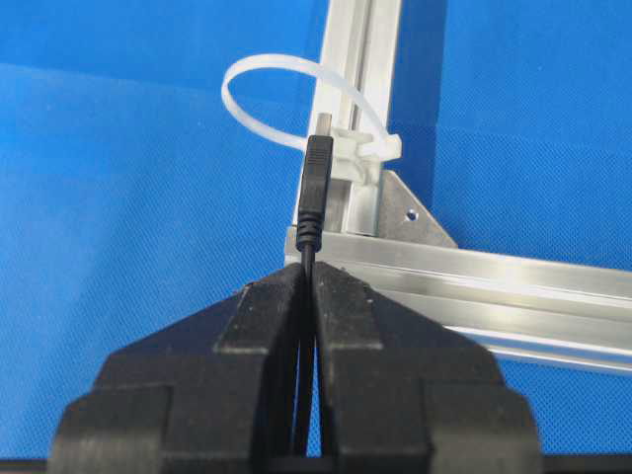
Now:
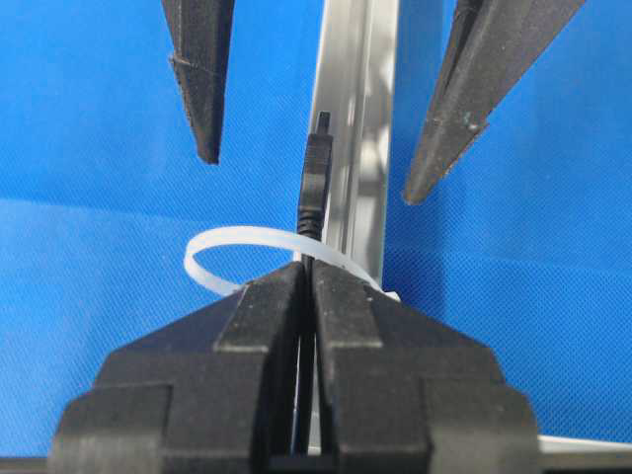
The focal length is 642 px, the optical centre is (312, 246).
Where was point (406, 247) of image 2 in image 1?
[404, 121]
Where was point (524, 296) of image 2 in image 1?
[513, 165]
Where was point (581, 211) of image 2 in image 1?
[571, 93]
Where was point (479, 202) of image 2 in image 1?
[475, 84]
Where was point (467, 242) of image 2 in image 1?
[462, 118]
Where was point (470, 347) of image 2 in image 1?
on the gripper
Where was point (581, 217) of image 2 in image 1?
[570, 98]
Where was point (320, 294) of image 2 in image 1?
on the gripper
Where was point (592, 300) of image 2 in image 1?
[577, 170]
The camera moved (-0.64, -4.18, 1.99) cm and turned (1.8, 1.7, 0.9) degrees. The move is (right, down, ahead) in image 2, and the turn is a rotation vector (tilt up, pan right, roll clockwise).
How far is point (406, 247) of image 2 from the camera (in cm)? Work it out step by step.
Same point in image 1: (404, 121)
Lens distortion: small
With the camera's turn undone = (404, 121) rotated by (-1.8, -1.7, -0.9) degrees = (382, 141)
Shift in y = 141 − 247 = -106 px
Pixels from centre = 141 − 246 = -105 px
Depth = (focal length × move down − pixels from centre × move ahead) / shift = (642 × (-4.18) − (-105) × 1.99) / (-106) = (-2683.56 − (-208.95)) / (-106) = -2474.61 / (-106) = 23.3 cm
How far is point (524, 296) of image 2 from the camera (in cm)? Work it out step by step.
Same point in image 1: (513, 165)
Lens distortion: small
With the camera's turn undone = (513, 165) rotated by (-1.8, -1.7, -0.9) degrees = (490, 183)
Shift in y = 183 − 296 = -113 px
Pixels from centre = 183 − 246 = -63 px
Depth = (focal length × move down − pixels from centre × move ahead) / shift = (642 × (-4.18) − (-63) × 1.99) / (-113) = (-2683.56 − (-125.37)) / (-113) = -2558.19 / (-113) = 22.6 cm
